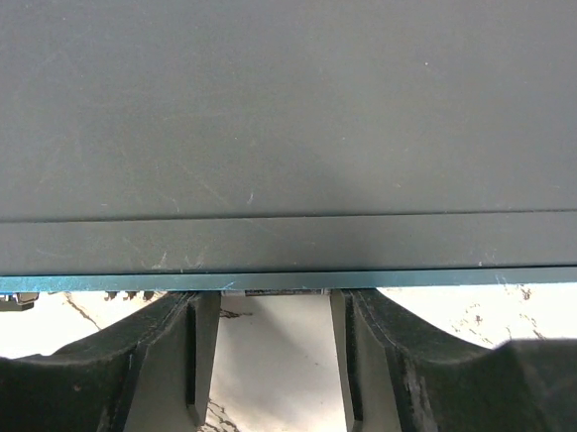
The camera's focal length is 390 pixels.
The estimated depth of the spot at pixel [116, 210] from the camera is 11 cm.
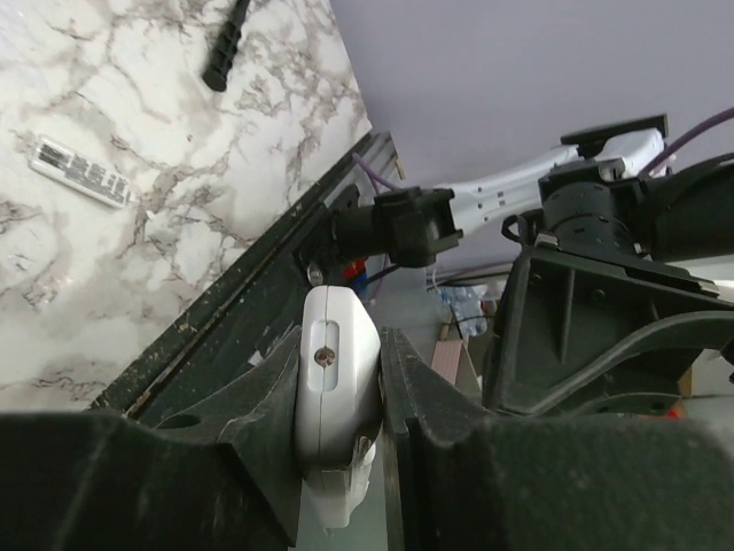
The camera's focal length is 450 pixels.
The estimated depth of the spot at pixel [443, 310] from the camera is 96 cm.
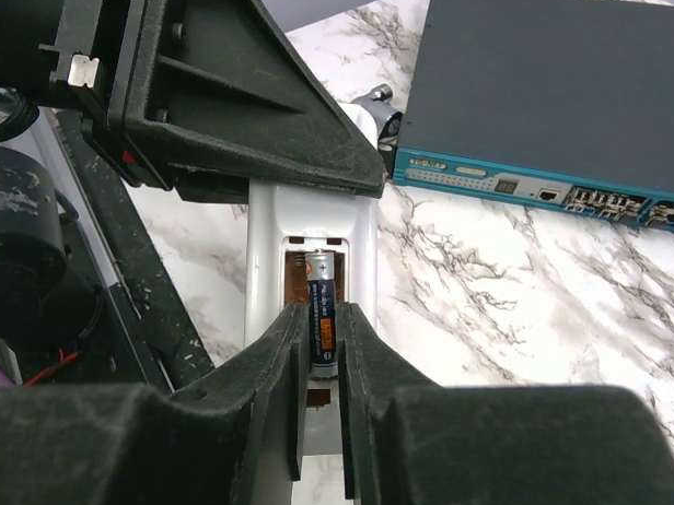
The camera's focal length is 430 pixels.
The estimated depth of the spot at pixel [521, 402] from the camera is 3 cm.
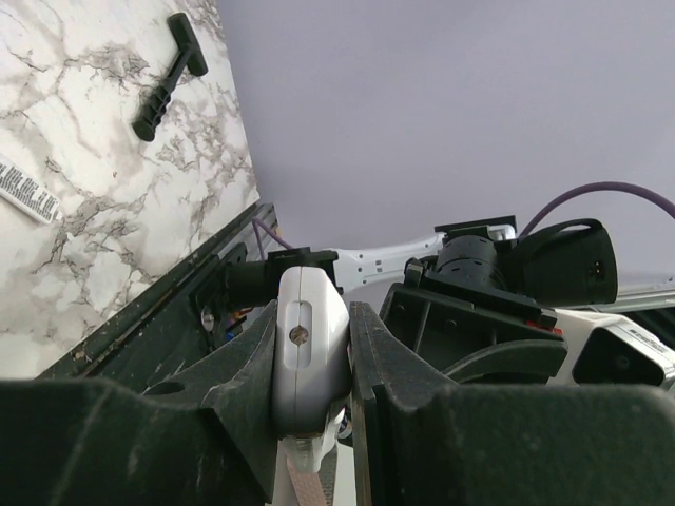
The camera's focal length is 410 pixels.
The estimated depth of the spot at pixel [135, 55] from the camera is 42 cm.
